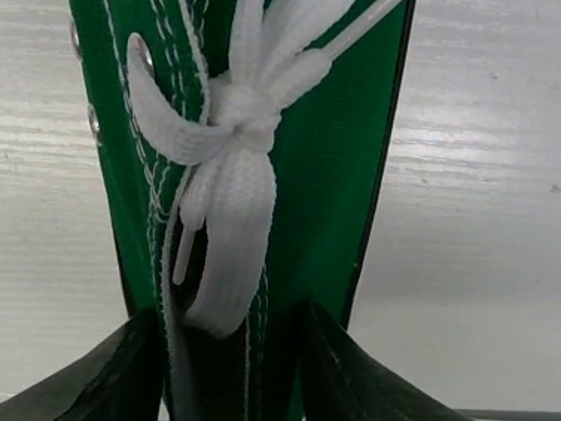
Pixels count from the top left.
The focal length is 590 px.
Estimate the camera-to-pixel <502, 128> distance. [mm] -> 168
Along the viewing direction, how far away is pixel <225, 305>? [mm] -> 110
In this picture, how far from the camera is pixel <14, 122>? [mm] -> 164
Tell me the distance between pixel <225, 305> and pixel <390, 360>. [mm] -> 104
